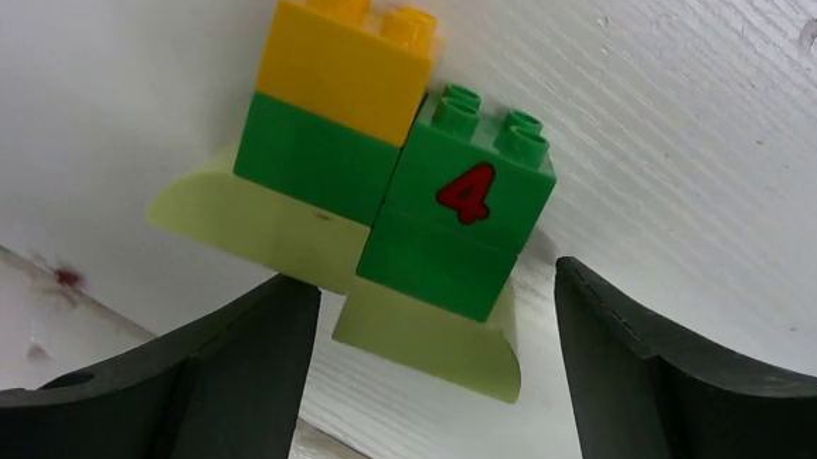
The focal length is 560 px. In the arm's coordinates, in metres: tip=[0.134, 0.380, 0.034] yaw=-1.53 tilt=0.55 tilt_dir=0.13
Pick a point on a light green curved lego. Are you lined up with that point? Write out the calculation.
Light green curved lego: at (221, 210)
Where the gripper would land: (436, 271)
Offset right in the image ≈ -0.044 m
Offset up in the image ≈ 0.026 m
Image right, in the arm's axes = (cos(yaw), sin(yaw)) = (cos(-1.53), sin(-1.53)) = (0.041, -0.999)
Image up, in the arm's axes = (-sin(yaw), cos(yaw)) = (0.999, 0.041)
Move = offset right × image right + offset up × image up = -0.044 × (0.041, -0.999) + 0.026 × (0.999, 0.041) = (0.024, 0.045) m
Target = tip + move = (0.134, 0.380) + (0.024, 0.045) = (0.158, 0.425) m
Distance to move = √(0.024² + 0.045²) = 0.051 m
Lined up (within 0.02 m)? 0.051 ≥ 0.02, so no
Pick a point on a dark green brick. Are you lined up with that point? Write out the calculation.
Dark green brick: at (416, 258)
Where the gripper would land: (436, 271)
Offset right in the image ≈ -0.001 m
Offset up in the image ≈ 0.015 m
Image right, in the arm's axes = (cos(yaw), sin(yaw)) = (cos(-1.53), sin(-1.53)) = (0.041, -0.999)
Image up, in the arm's axes = (-sin(yaw), cos(yaw)) = (0.999, 0.041)
Move = offset right × image right + offset up × image up = -0.001 × (0.041, -0.999) + 0.015 × (0.999, 0.041) = (0.015, 0.002) m
Target = tip + move = (0.134, 0.380) + (0.015, 0.002) = (0.149, 0.382) m
Distance to move = √(0.015² + 0.002²) = 0.015 m
Lined up (within 0.02 m)? 0.015 < 0.02, so yes
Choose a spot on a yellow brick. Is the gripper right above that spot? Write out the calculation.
Yellow brick: at (350, 64)
Where the gripper would land: (436, 271)
Offset right in the image ≈ -0.013 m
Offset up in the image ≈ 0.057 m
Image right, in the arm's axes = (cos(yaw), sin(yaw)) = (cos(-1.53), sin(-1.53)) = (0.041, -0.999)
Image up, in the arm's axes = (-sin(yaw), cos(yaw)) = (0.999, 0.041)
Move = offset right × image right + offset up × image up = -0.013 × (0.041, -0.999) + 0.057 × (0.999, 0.041) = (0.056, 0.015) m
Target = tip + move = (0.134, 0.380) + (0.056, 0.015) = (0.190, 0.395) m
Distance to move = √(0.056² + 0.015²) = 0.058 m
Lined up (within 0.02 m)? 0.058 ≥ 0.02, so no
